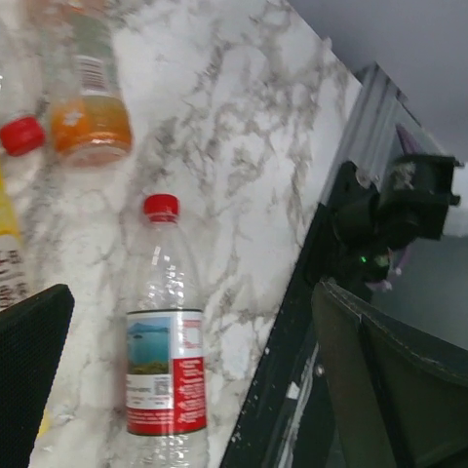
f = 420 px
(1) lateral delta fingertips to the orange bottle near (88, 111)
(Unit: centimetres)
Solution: left 8.5
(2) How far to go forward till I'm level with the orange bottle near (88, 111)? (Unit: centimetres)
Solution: 20.0
